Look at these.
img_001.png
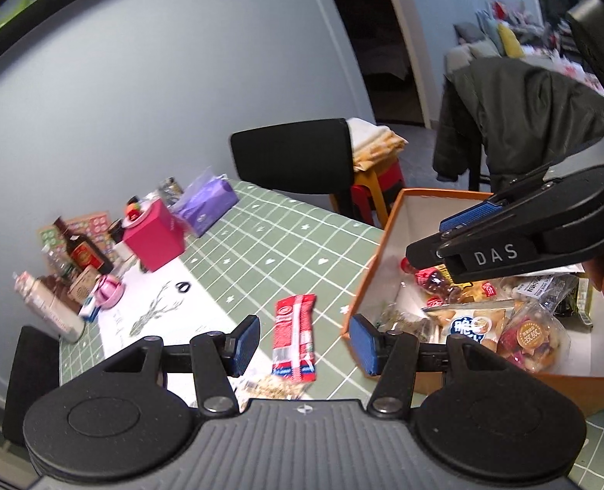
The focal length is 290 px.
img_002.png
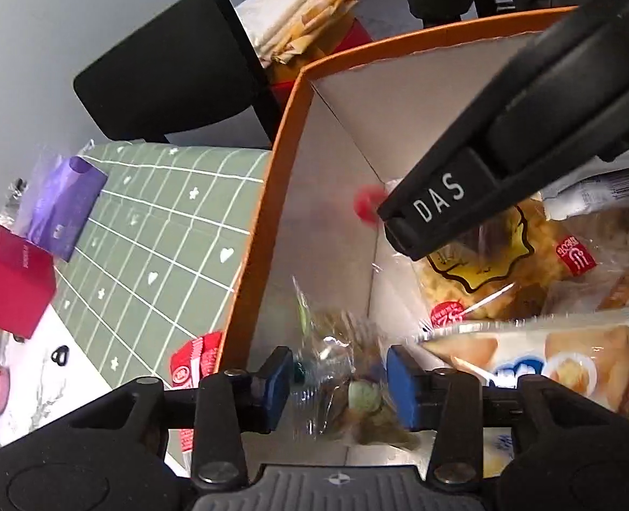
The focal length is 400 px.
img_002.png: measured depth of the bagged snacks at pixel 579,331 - 13 centimetres
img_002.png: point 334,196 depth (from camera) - 22 centimetres
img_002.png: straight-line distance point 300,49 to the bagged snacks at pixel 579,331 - 75 centimetres
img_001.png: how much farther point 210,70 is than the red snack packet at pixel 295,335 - 45 centimetres
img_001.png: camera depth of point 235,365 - 10 centimetres
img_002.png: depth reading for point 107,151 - 63 centimetres
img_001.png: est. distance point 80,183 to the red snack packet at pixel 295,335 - 81 centimetres
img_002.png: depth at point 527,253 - 18 centimetres
